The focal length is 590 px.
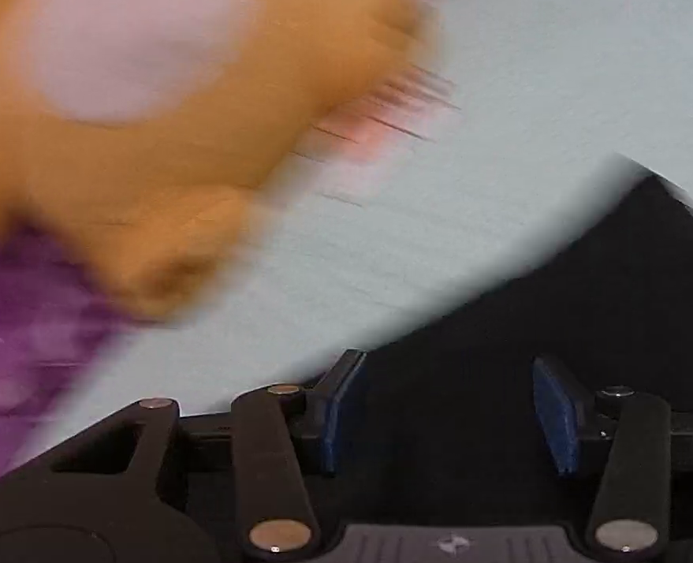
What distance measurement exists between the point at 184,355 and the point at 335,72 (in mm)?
286

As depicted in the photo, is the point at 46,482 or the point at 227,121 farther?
the point at 227,121

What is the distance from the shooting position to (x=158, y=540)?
0.059 metres

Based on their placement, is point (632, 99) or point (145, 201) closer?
point (632, 99)

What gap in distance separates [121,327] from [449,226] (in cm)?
38.6

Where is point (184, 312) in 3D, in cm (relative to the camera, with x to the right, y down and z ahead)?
(-14.6, 2.9, 51.4)

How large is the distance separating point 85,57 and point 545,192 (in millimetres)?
397

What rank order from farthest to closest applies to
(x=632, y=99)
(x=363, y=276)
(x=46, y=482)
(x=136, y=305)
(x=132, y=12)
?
(x=136, y=305) > (x=132, y=12) > (x=363, y=276) > (x=632, y=99) > (x=46, y=482)

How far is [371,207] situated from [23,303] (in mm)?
419

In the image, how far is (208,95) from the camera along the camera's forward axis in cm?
47.4

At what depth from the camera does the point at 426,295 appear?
312 mm

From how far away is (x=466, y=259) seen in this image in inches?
12.02

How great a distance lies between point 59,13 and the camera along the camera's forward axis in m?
0.450

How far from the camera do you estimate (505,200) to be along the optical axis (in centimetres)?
31.1

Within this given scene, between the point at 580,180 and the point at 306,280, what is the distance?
0.198 m

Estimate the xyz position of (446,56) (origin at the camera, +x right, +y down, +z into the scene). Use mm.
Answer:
(83, -194, 478)

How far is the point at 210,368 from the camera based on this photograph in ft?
1.382

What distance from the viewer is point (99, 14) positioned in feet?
1.461

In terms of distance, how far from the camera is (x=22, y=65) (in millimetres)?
461

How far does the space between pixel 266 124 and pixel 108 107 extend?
0.476 ft

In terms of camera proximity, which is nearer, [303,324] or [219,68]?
[303,324]

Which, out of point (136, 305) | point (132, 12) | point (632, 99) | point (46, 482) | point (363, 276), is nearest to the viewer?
point (46, 482)

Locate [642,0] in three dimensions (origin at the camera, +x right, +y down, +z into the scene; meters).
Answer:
(0.197, -0.193, 0.332)
